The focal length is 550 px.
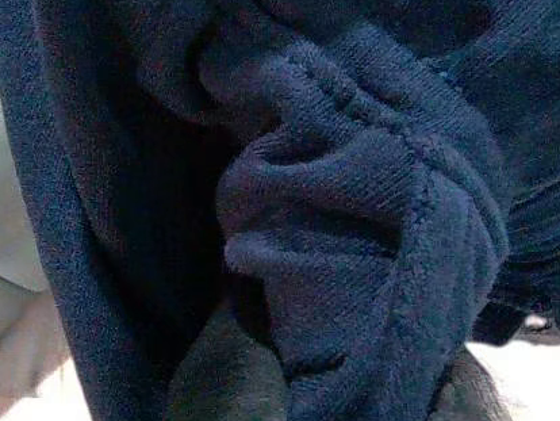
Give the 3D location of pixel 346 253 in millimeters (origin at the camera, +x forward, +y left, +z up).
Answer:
(61, -7, -5)

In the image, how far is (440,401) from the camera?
60mm

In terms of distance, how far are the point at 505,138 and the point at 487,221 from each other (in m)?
0.013

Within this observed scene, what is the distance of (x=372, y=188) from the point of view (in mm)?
60

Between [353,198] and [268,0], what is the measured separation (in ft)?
0.091

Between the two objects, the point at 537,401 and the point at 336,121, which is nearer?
the point at 336,121

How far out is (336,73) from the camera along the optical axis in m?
0.067

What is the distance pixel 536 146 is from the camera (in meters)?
0.075

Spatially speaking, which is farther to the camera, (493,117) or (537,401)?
(537,401)

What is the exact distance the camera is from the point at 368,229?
6.2 centimetres

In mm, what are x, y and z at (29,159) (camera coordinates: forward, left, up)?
(90, 42, 8)

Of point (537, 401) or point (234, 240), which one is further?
point (537, 401)

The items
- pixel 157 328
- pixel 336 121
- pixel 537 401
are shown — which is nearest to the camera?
pixel 336 121

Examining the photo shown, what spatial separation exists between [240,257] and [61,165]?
0.121ft

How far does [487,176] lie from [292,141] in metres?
0.025

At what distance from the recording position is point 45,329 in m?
0.823

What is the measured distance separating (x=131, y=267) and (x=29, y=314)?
844mm

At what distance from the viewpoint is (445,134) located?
65 mm

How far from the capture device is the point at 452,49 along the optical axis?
6.9 cm

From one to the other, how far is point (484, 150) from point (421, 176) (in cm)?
1.3

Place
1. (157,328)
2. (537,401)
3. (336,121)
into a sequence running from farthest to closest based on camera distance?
1. (537,401)
2. (157,328)
3. (336,121)

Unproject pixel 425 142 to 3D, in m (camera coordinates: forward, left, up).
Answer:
(0.063, -0.017, 0.008)

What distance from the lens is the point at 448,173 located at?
6.2 cm
